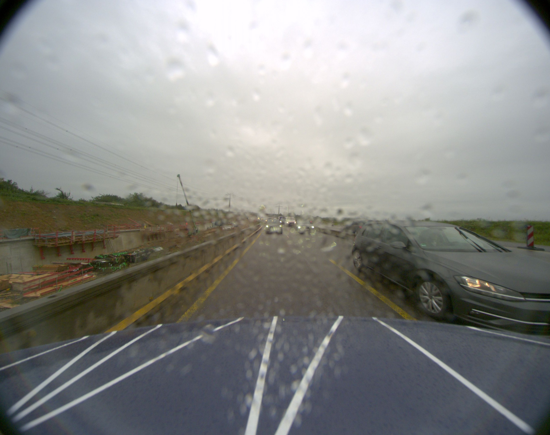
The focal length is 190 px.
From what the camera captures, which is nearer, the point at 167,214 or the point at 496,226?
the point at 496,226

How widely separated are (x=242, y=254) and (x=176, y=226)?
5592 cm

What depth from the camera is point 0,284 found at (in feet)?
56.2

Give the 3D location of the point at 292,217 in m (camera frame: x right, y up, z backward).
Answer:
(3.18, 0.49, -38.29)

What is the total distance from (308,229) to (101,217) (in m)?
49.0

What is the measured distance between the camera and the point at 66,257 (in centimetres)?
2982

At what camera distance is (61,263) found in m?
24.1

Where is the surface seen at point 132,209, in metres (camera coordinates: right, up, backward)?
(-43.02, 3.08, -57.90)

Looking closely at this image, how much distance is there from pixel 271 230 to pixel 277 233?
152cm

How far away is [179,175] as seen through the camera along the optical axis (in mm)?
46974

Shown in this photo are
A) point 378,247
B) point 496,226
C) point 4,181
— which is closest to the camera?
point 378,247

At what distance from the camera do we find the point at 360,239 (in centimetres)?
584

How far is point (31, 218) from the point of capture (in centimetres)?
3107

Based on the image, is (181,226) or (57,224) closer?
(57,224)

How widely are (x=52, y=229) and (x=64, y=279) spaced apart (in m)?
20.1

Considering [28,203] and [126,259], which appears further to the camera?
[28,203]

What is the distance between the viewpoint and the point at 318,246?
11206 millimetres

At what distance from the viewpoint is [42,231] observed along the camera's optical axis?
26107 millimetres

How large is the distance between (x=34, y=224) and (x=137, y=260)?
62.6 feet

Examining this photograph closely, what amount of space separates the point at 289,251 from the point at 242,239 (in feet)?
11.2

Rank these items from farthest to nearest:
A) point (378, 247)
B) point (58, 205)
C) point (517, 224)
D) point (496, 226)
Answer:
1. point (58, 205)
2. point (496, 226)
3. point (517, 224)
4. point (378, 247)

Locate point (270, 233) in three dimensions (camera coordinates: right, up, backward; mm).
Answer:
(-674, -1513, -21377)

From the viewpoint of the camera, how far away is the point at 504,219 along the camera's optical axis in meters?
21.4
